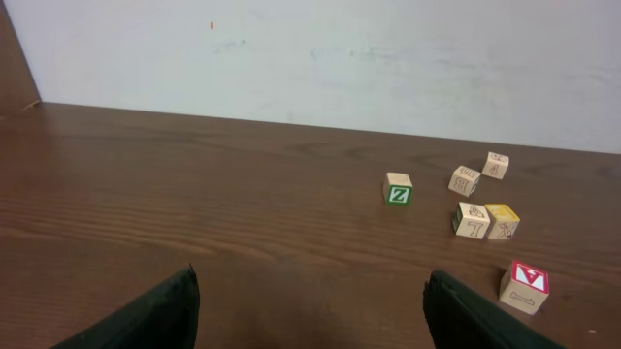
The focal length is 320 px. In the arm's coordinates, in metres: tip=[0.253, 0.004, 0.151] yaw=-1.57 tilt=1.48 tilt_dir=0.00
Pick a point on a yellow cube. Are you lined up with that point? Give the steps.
Yellow cube: pixel (506, 219)
Where the gripper would land if it went straight down: below the picture
Offset right in the picture ≈ 0.231 m
Offset up in the picture ≈ 0.214 m
Picture right, in the arm's axes = (cos(yaw), sin(yaw)) = (cos(-1.57), sin(-1.57)) = (0.001, -1.000)
Picture up, in the arm's axes = (-sin(yaw), cos(yaw)) = (1.000, 0.001)
Move = offset right · picture right + offset up · picture up = 0.231 · (0.001, -1.000) + 0.214 · (1.000, 0.001) = (0.214, -0.231) m
New position = tip + move = (0.253, 0.004) + (0.214, -0.231) = (0.467, -0.227) m
Length of the move = √(0.214² + (-0.231)²) = 0.315 m
Lined up (within 0.02 m)? 0.315 ≥ 0.02, so no
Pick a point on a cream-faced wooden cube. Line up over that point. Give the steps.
Cream-faced wooden cube: pixel (525, 286)
Where the gripper would land if it went straight down: below the picture
Offset right in the picture ≈ 0.201 m
Offset up in the picture ≈ 0.122 m
Picture right, in the arm's axes = (cos(yaw), sin(yaw)) = (cos(-1.57), sin(-1.57)) = (0.001, -1.000)
Picture up, in the arm's axes = (-sin(yaw), cos(yaw)) = (1.000, 0.001)
Move = offset right · picture right + offset up · picture up = 0.201 · (0.001, -1.000) + 0.122 · (1.000, 0.001) = (0.122, -0.201) m
New position = tip + move = (0.253, 0.004) + (0.122, -0.201) = (0.375, -0.197) m
Length of the move = √(0.122² + (-0.201)²) = 0.235 m
Lined up before moving (within 0.02 m)? 0.235 ≥ 0.02, so no
